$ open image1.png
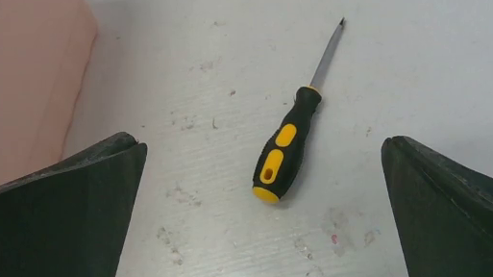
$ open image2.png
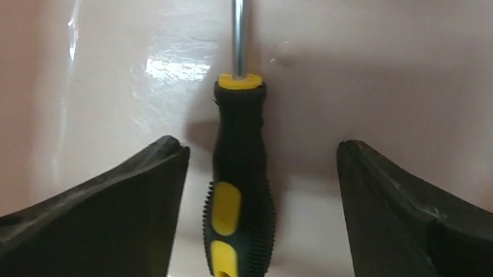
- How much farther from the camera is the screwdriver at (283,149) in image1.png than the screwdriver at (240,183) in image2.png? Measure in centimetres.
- 12.0 cm
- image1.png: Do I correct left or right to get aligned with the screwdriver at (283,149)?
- right
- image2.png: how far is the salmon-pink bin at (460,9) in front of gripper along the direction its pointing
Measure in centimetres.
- 1.7 cm
